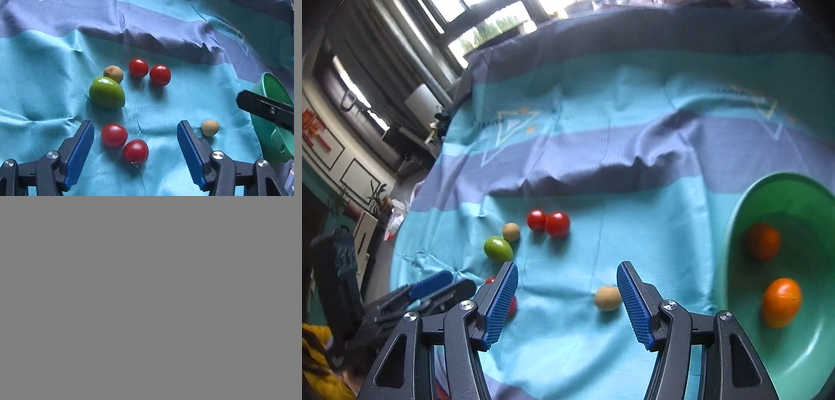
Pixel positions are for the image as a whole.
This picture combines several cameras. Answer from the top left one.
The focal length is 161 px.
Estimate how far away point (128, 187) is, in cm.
14.4
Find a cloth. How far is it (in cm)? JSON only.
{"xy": [6, 79], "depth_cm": 15.5}
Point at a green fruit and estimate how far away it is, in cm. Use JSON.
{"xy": [106, 92], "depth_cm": 17.3}
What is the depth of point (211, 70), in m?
0.293
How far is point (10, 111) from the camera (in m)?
0.138
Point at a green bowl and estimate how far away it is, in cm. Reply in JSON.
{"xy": [269, 84], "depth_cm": 29.5}
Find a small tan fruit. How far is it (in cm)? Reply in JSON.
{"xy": [113, 74], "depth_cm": 19.8}
